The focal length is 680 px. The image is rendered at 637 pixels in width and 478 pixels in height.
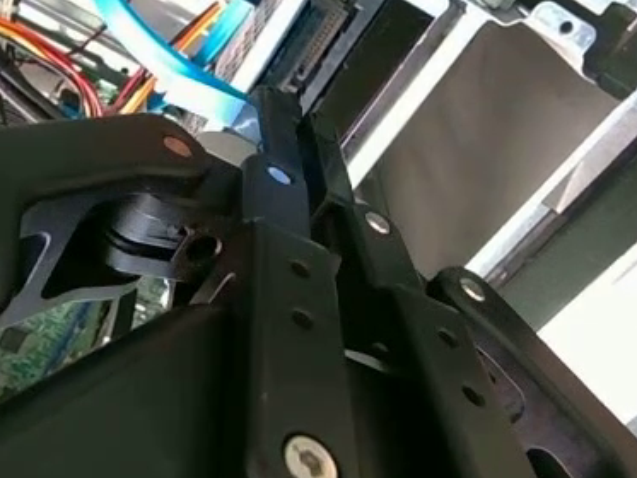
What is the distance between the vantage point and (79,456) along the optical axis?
6.2 cm

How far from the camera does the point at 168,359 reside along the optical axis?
0.254ft

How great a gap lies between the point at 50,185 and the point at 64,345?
0.350m

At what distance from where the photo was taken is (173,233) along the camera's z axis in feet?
0.361

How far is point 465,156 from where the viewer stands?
26.4 centimetres

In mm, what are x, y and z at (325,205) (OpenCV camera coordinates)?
(1, -6, 129)

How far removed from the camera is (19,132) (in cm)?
9.2

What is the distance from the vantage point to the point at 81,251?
0.348ft

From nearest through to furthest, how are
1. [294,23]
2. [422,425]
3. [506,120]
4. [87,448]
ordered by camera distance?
1. [87,448]
2. [422,425]
3. [294,23]
4. [506,120]

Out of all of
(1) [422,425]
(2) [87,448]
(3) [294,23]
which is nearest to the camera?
(2) [87,448]

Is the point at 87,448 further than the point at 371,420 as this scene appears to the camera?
No

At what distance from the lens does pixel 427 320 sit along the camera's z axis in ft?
0.322

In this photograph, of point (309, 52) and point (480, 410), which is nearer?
point (480, 410)

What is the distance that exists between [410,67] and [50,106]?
152 millimetres

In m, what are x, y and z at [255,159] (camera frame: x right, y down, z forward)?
(-0.012, -0.015, 0.125)

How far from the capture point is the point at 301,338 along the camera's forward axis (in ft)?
0.266

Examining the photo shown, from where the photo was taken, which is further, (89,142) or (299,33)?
(299,33)

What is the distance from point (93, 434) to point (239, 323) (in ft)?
0.079

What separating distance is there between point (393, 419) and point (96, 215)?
53 mm

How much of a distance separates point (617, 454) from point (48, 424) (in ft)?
0.245

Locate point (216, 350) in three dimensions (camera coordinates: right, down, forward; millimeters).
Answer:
(-13, 14, 83)

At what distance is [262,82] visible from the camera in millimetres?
178

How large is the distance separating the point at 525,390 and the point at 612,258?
0.289 ft
